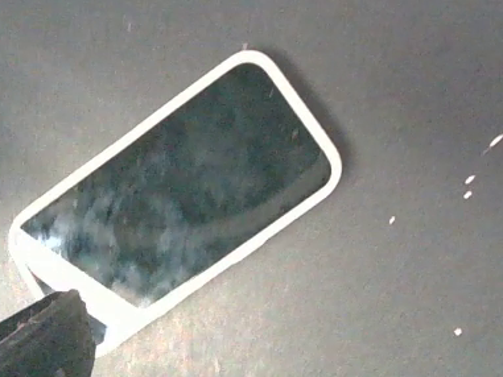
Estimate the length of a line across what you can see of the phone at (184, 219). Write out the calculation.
True size ≈ 8.0 cm
Edges: (123, 137), (222, 270)
Apparent size = sqrt((222 - 123)^2 + (270 - 137)^2) = 166 px
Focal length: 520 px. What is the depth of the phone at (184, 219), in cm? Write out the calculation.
Depth = focal length * true size / apparent size = 520 * 8.0 / 166 = 25.1 cm
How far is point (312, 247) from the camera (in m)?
0.236
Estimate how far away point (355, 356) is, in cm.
23.1
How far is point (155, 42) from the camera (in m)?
0.250
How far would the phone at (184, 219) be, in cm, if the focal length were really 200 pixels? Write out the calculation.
Depth = focal length * true size / apparent size = 200 * 8.0 / 166 = 9.6 cm
